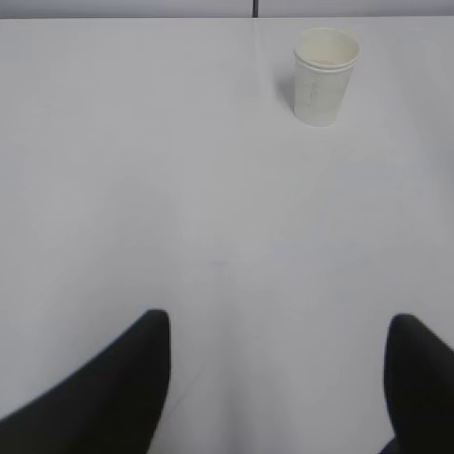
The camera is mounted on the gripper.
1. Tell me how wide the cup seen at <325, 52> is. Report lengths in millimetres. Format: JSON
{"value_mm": 54}
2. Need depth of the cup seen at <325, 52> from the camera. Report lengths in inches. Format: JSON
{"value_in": 20.3}
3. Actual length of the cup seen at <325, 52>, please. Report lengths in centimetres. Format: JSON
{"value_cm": 10.1}
